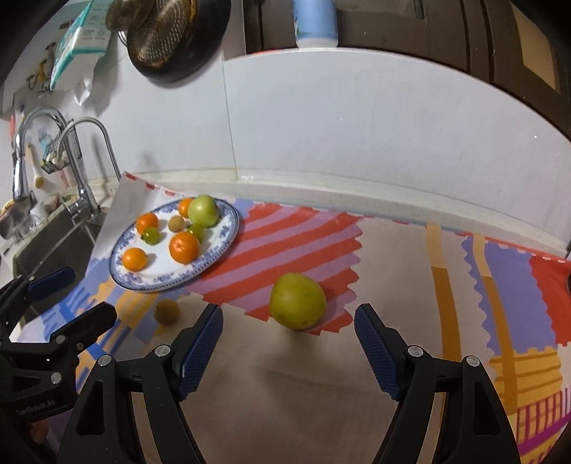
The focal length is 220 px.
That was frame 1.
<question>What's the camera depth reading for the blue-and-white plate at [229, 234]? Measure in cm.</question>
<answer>about 28.9 cm</answer>
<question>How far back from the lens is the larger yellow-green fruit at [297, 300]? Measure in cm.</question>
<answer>about 16.6 cm</answer>
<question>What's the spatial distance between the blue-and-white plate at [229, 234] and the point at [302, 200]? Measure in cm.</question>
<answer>about 12.0 cm</answer>
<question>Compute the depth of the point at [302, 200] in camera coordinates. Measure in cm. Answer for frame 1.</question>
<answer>about 33.3 cm</answer>
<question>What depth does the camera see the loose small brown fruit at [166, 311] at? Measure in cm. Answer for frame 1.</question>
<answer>about 18.4 cm</answer>
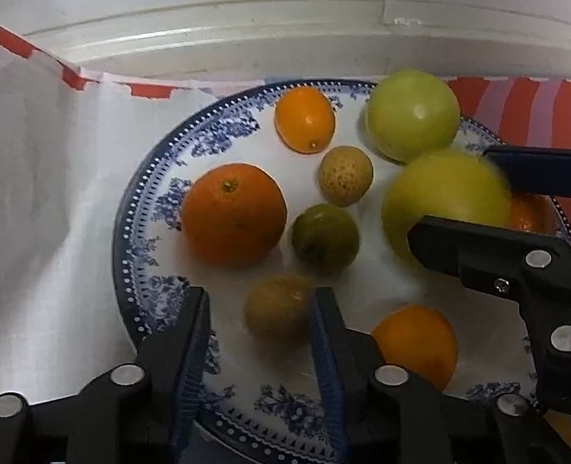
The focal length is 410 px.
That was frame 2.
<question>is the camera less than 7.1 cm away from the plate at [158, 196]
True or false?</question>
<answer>false</answer>
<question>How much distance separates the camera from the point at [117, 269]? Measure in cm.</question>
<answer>about 14.8 cm</answer>
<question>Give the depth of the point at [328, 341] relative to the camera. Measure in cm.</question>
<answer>about 9.1 cm</answer>
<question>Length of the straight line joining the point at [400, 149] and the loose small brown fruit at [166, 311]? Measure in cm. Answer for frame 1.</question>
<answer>about 33.6 cm</answer>
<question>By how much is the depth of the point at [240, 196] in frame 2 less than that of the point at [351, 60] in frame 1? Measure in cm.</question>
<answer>5.2 cm</answer>
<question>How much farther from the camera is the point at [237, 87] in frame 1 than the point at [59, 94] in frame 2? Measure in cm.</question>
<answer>10.1 cm</answer>
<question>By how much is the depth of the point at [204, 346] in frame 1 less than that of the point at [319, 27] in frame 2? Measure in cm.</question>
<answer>14.6 cm</answer>
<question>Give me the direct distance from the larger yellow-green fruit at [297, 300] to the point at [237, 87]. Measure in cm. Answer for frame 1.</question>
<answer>about 29.6 cm</answer>
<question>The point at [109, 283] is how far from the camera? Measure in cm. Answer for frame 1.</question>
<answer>about 23.8 cm</answer>
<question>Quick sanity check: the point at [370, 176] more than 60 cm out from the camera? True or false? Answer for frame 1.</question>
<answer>false</answer>
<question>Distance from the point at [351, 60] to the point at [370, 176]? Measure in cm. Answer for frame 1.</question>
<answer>about 16.5 cm</answer>
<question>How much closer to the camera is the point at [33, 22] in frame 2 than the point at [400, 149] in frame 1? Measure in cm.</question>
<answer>6.6 cm</answer>
